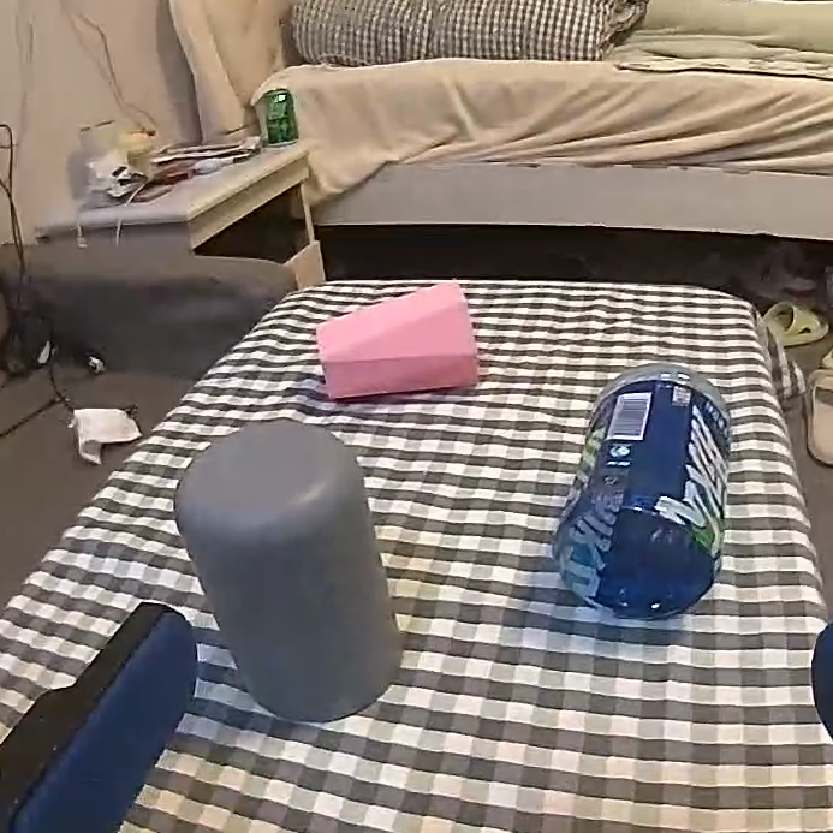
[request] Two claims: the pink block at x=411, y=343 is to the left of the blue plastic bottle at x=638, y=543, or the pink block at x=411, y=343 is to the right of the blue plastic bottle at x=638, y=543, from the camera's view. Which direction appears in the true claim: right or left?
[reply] left
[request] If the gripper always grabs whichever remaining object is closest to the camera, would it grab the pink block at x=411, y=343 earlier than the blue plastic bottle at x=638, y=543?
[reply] no
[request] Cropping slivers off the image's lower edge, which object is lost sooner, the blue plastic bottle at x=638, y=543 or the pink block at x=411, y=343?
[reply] the blue plastic bottle
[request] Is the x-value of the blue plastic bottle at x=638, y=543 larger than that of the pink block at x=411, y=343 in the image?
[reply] yes
